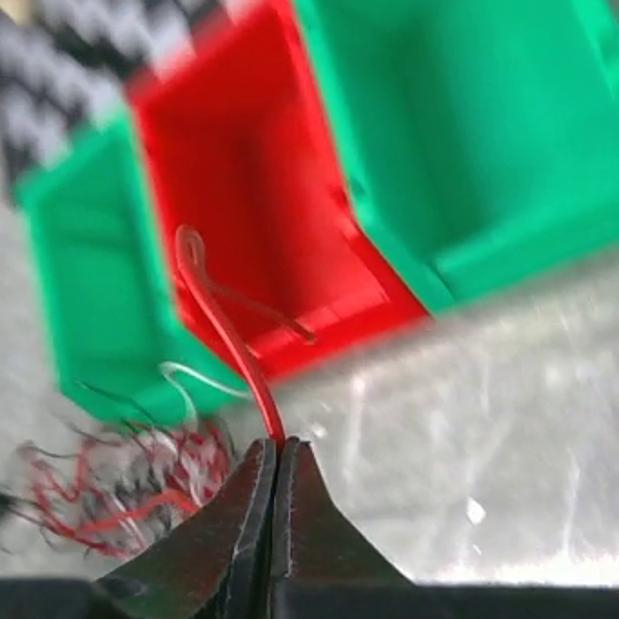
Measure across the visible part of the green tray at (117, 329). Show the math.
Physical span ≈ 17.9 cm
Edge pixels: (57, 166), (168, 425)
Apparent span = √((168 − 57)² + (425 − 166)²) = 282 px
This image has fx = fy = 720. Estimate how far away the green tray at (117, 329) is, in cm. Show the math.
Depth = focal length × physical span ÷ apparent span = 720 × 17.9 ÷ 282 = 45.7 cm
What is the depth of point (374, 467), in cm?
40.3
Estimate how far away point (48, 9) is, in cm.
55.4
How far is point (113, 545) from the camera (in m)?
0.539
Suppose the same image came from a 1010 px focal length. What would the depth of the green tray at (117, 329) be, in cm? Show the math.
Depth = focal length × physical span ÷ apparent span = 1010 × 17.9 ÷ 282 = 64.1 cm
